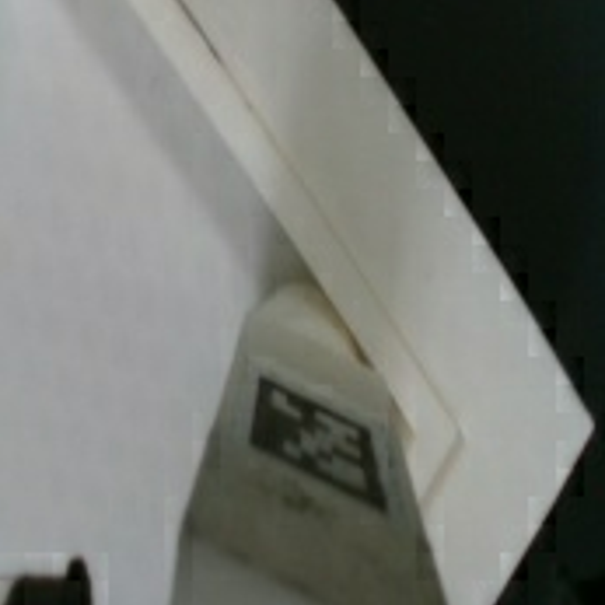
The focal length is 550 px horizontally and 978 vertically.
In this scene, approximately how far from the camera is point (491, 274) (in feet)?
0.401

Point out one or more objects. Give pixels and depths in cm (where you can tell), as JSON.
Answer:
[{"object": "leg", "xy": [323, 445]}, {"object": "panel", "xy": [61, 288], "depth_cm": 15.2}]

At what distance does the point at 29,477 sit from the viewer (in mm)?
158

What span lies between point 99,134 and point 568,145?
123mm

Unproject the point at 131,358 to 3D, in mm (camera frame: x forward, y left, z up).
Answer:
(154, 48, -9)

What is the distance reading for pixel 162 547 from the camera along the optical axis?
0.160m

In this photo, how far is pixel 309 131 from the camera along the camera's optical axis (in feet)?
0.397

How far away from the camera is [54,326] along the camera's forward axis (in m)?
0.153

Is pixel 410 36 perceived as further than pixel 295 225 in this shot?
Yes

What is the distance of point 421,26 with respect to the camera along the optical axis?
144 mm

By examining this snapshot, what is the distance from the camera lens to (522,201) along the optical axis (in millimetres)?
149

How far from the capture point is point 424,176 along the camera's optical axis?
0.394ft

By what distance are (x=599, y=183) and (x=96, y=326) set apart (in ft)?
0.449

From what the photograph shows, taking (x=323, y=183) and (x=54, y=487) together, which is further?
(x=54, y=487)

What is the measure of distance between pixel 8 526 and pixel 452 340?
0.129 metres

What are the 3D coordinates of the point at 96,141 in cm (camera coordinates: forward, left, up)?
(14.8, 5.6, 2.4)

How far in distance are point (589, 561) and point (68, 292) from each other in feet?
0.501
